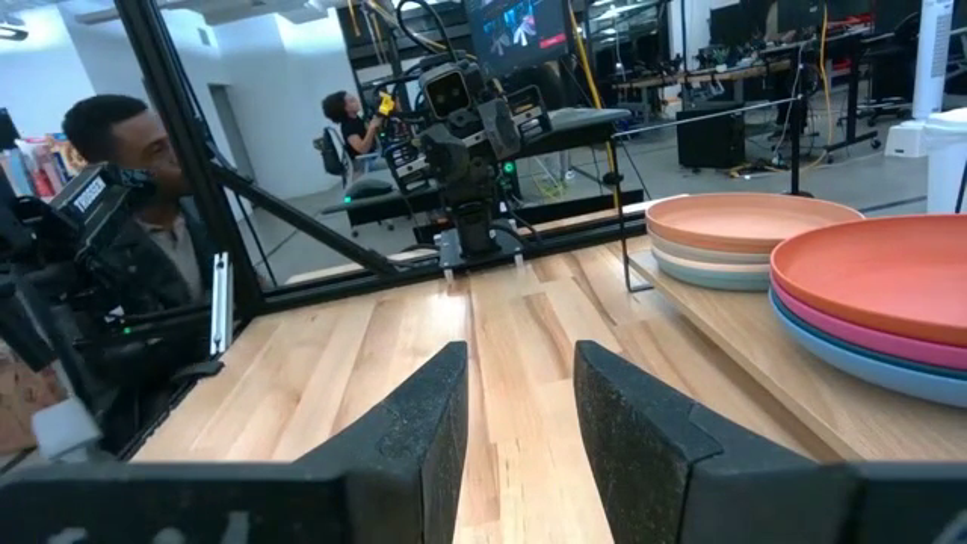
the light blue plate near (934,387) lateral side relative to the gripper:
right
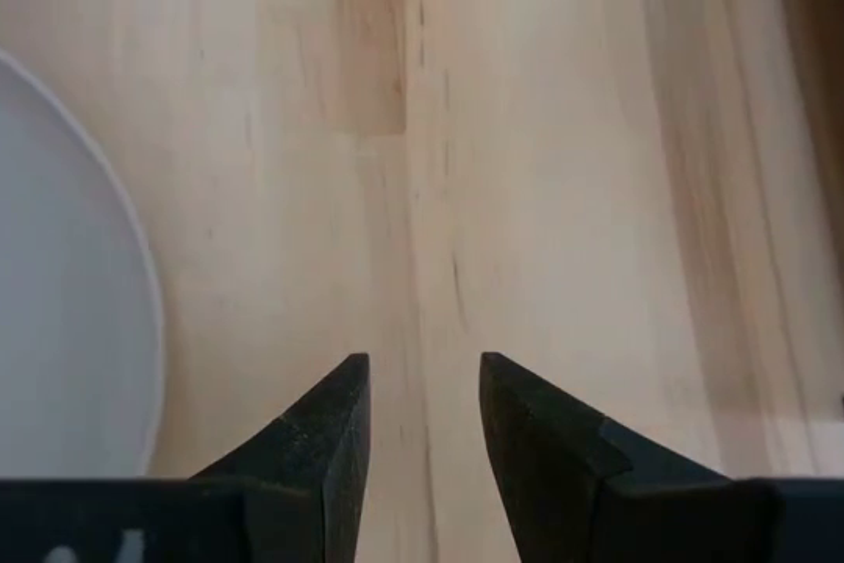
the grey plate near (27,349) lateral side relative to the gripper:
left
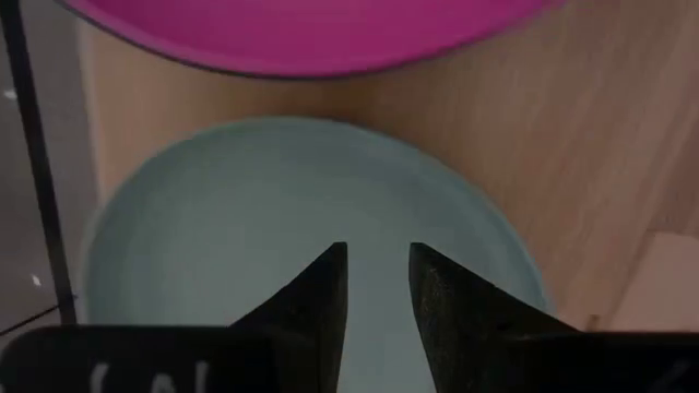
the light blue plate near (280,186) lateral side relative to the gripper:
left
